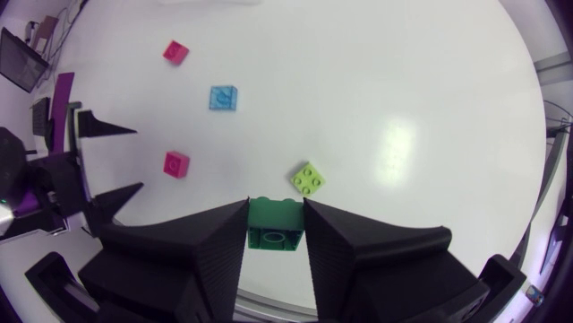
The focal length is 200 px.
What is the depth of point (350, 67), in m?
0.245
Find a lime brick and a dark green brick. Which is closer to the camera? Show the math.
Lime brick: at (308, 179), depth ~ 24.2 cm
Dark green brick: at (272, 227), depth ~ 10.1 cm
Compare the depths: 10.1 < 24.2
Closer to the camera: dark green brick
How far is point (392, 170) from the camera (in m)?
0.242
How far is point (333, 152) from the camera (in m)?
0.254
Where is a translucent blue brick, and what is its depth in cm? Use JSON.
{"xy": [224, 97], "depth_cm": 25.1}
